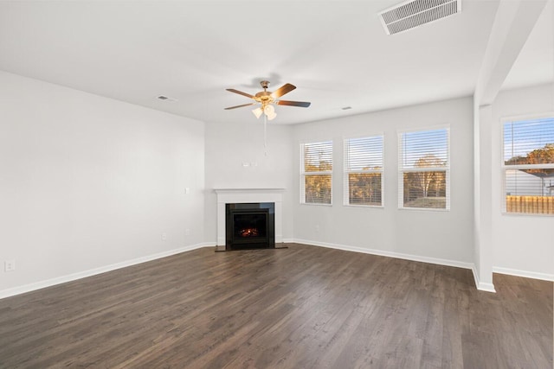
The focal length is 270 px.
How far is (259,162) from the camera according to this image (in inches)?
243

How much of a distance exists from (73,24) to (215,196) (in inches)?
157

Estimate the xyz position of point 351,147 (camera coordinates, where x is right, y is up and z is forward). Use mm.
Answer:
(1510, 760, 5547)

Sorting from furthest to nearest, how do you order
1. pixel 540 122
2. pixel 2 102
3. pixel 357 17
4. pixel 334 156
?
pixel 334 156, pixel 540 122, pixel 2 102, pixel 357 17

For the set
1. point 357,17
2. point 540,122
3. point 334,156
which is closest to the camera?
point 357,17

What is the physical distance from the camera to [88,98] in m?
4.03

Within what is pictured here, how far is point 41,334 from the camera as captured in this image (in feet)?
8.09

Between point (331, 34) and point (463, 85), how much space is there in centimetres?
244

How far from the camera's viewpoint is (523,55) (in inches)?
114

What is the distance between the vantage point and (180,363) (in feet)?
6.73

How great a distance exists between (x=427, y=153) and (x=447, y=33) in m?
2.63

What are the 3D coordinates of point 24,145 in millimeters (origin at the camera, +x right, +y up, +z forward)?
(-3155, 487, 3398)

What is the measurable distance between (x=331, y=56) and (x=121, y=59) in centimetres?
226

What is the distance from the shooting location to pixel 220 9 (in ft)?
6.88

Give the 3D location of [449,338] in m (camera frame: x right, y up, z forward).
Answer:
(1.52, -1.35, 2.38)

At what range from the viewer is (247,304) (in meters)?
3.05

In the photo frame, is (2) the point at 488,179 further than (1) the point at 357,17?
Yes

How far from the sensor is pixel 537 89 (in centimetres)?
380

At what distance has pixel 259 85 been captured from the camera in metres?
3.72

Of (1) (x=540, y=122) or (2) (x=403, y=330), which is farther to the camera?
(1) (x=540, y=122)

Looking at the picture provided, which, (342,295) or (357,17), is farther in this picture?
(342,295)

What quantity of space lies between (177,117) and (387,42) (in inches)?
162

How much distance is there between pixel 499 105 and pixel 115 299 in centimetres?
584
